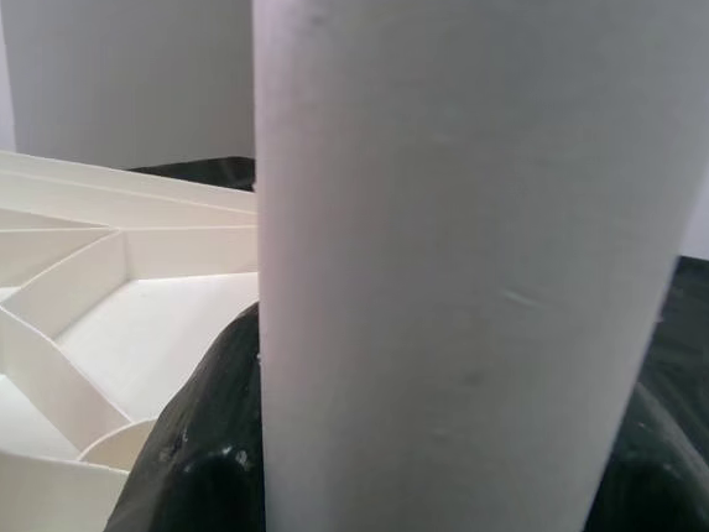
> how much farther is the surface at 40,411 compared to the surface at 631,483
~151 millimeters.
